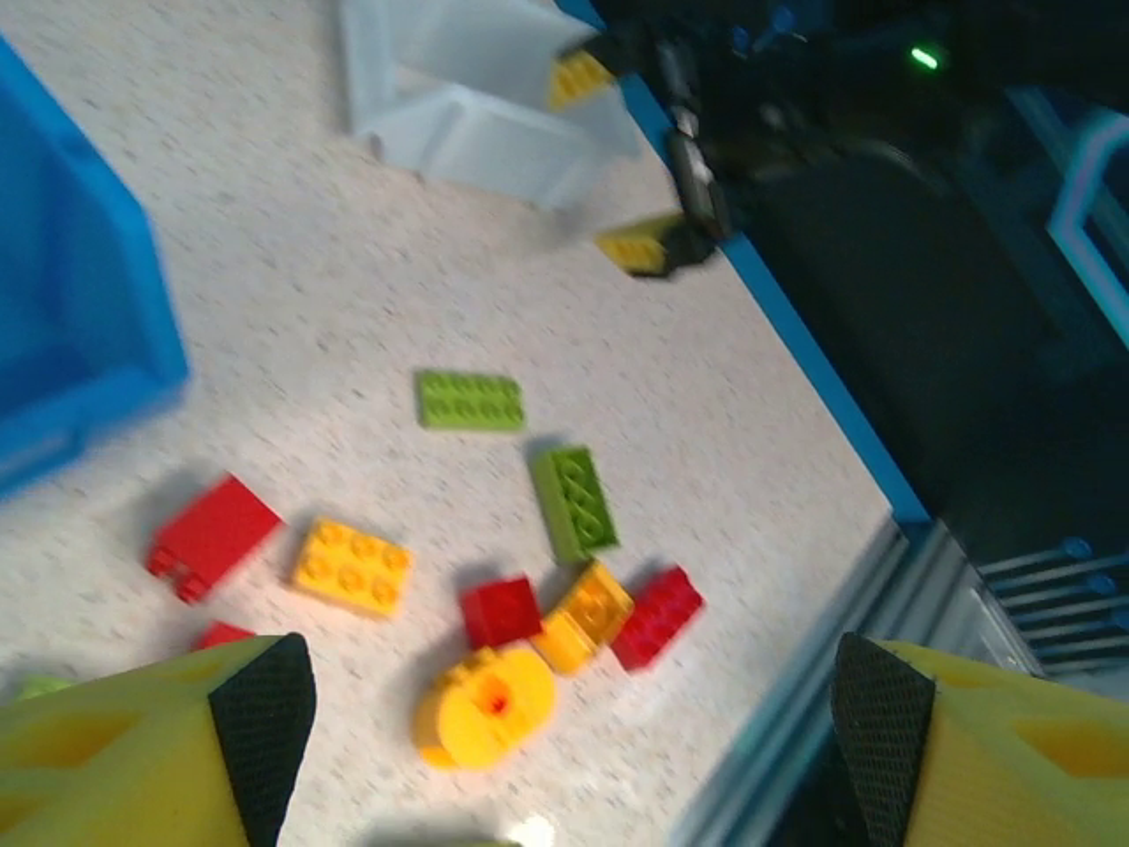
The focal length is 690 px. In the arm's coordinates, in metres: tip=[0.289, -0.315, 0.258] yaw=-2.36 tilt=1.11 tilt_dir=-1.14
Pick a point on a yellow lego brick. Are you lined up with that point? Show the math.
Yellow lego brick: at (350, 569)
Going straight down, the gripper lands at: (226, 762)
Gap right in the image ≈ 0.029 m
Gap up in the image ≈ 0.079 m
Image right, in the arm's axes = (cos(yaw), sin(yaw)) = (cos(-2.36), sin(-2.36)) = (-0.710, -0.704)
Image up, in the arm's axes = (-sin(yaw), cos(yaw)) = (0.704, -0.710)
Move = gap right · image right + gap up · image up = 0.029 · (-0.710, -0.704) + 0.079 · (0.704, -0.710) = (0.035, -0.077) m
Goal = tip + move = (0.289, -0.315) + (0.035, -0.077) = (0.324, -0.392) m
Length of the move = √(0.035² + (-0.077)²) = 0.085 m
Lined up (within 0.02 m)? 0.085 ≥ 0.02, so no
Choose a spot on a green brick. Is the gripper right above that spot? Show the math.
Green brick: at (456, 401)
Going straight down, the gripper lands at: (226, 762)
Gap right in the image ≈ 0.074 m
Gap up in the image ≈ 0.188 m
Image right, in the arm's axes = (cos(yaw), sin(yaw)) = (cos(-2.36), sin(-2.36)) = (-0.710, -0.704)
Image up, in the arm's axes = (-sin(yaw), cos(yaw)) = (0.704, -0.710)
Move = gap right · image right + gap up · image up = 0.074 · (-0.710, -0.704) + 0.188 · (0.704, -0.710) = (0.080, -0.186) m
Goal = tip + move = (0.289, -0.315) + (0.080, -0.186) = (0.369, -0.501) m
Length of the move = √(0.080² + (-0.186)²) = 0.202 m
Lined up (within 0.02 m)? 0.202 ≥ 0.02, so no
